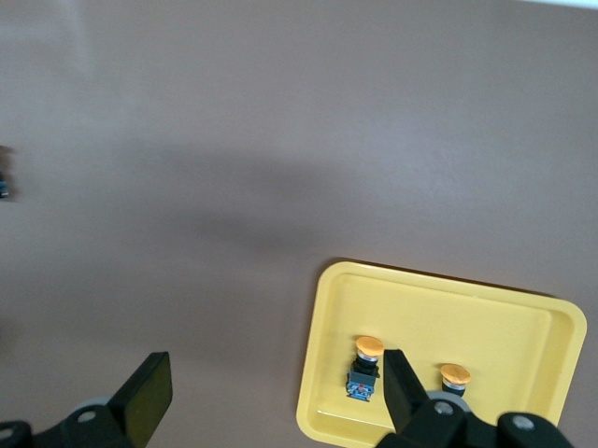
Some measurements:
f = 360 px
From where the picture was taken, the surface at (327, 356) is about 51.2 centimeters away.
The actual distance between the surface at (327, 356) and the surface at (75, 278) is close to 39.1 centimeters.
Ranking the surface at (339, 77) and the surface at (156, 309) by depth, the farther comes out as the surface at (156, 309).
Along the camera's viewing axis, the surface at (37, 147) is 51.0 centimeters out.
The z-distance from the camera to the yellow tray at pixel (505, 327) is 47.4 centimeters.
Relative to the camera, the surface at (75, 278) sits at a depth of 53.7 centimeters.
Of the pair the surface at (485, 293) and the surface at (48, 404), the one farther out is the surface at (48, 404).
